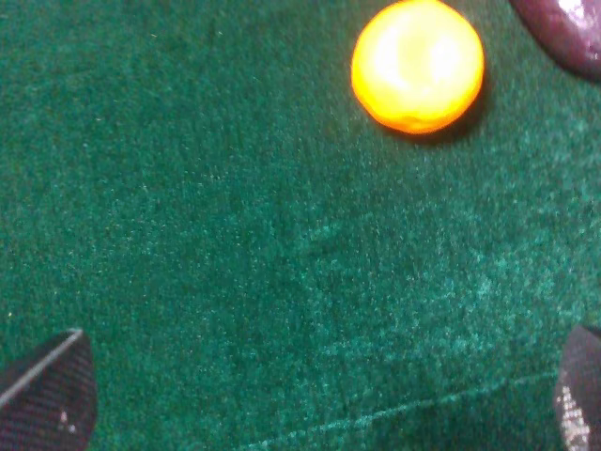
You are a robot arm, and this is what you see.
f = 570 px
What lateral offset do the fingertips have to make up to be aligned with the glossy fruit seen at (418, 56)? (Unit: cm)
Right by 6.0 cm.
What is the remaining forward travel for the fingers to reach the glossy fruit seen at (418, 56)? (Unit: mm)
Approx. 226 mm.
